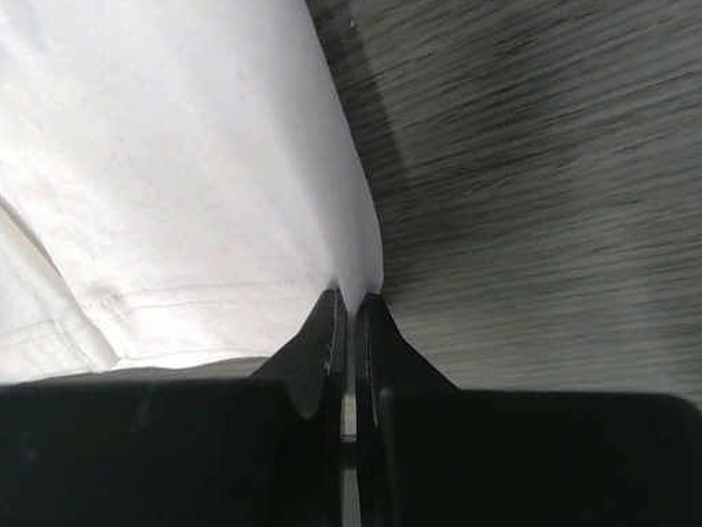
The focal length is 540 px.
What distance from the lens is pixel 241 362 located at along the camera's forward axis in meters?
0.189

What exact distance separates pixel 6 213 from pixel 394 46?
148mm

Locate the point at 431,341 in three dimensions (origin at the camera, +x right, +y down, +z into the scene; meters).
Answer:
(0.023, 0.022, 0.155)

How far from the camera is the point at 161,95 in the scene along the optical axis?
0.133 meters

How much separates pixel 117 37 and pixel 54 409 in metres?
0.117

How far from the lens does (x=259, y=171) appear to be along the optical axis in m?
0.134

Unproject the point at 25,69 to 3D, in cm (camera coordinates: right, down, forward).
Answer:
(-8.8, -5.2, 14.4)

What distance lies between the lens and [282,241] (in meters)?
0.146

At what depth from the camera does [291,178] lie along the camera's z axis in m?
0.131

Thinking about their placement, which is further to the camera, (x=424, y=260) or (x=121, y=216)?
(x=121, y=216)

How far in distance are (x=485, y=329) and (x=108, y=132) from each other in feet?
0.379

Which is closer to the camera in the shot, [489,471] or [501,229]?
[489,471]

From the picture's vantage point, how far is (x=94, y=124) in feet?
0.481

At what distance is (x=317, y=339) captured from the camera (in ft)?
0.357

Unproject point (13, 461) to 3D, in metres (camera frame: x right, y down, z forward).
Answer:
(-0.020, 0.012, 0.033)

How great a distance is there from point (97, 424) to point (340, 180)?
9.8cm

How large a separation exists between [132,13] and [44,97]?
0.146 feet

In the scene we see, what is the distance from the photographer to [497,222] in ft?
0.407

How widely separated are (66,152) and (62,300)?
66 mm

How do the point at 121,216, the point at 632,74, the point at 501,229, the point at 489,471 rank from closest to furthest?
the point at 489,471, the point at 632,74, the point at 501,229, the point at 121,216

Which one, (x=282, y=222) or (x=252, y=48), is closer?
(x=252, y=48)

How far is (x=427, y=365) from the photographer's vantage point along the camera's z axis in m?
0.096

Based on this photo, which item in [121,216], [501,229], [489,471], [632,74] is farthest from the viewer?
[121,216]
